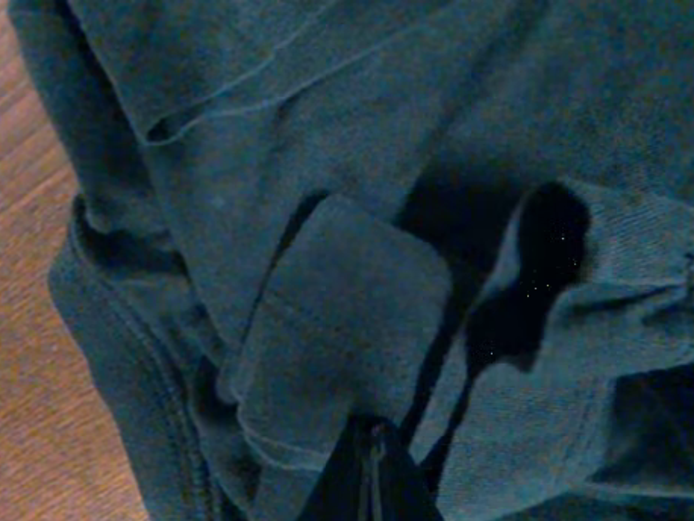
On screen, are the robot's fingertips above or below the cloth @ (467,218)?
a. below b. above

a.

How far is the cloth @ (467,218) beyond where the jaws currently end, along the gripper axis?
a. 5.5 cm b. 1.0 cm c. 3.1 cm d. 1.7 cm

c.

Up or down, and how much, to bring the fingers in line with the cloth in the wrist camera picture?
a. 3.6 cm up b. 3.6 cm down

a.

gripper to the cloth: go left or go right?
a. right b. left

a.

